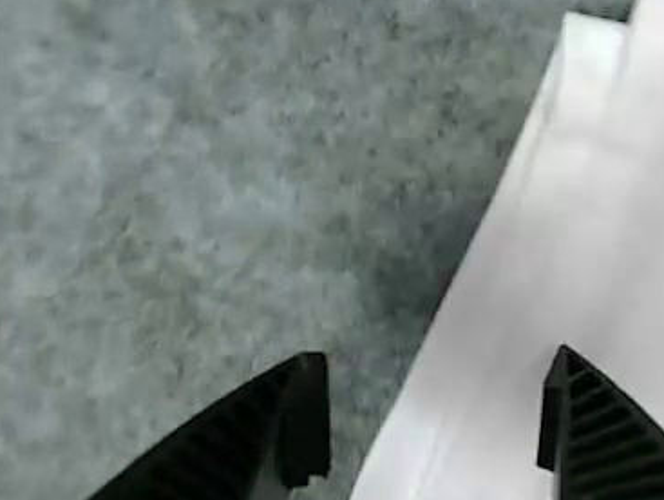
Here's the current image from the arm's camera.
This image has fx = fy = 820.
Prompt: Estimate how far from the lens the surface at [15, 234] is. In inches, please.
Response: Looks like 5.2 in.

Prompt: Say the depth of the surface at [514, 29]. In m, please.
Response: Maybe 0.119 m.

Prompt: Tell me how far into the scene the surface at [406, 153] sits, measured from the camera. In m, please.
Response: Somewhere near 0.126 m.

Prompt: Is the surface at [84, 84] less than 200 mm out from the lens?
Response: yes

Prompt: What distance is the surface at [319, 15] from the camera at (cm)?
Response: That's 11.8 cm.

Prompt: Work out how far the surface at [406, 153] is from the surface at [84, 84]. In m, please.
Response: approx 0.049 m

